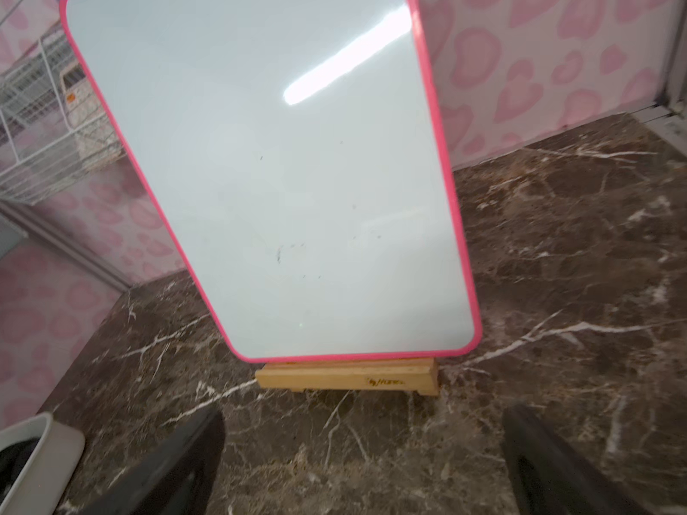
- How far would I have to move to get from the point at (x=16, y=95) to the point at (x=217, y=237) in a straight line, in centimetres? Reply in plain English.
- 47.9 centimeters
- depth of the point at (x=16, y=95)
In centimetres, please. Reply in plain English.
- It's roughly 47.3 centimeters from the lens.
- Can you tell how much farther the camera is from the point at (x=532, y=258) than from the point at (x=212, y=30), in centimetres? Reply in plain English.
- Approximately 10.5 centimeters.
- which one closer to camera, the point at (x=33, y=16) or the point at (x=506, y=226)? Reply in plain English.
- It looks like the point at (x=506, y=226) is nearer.
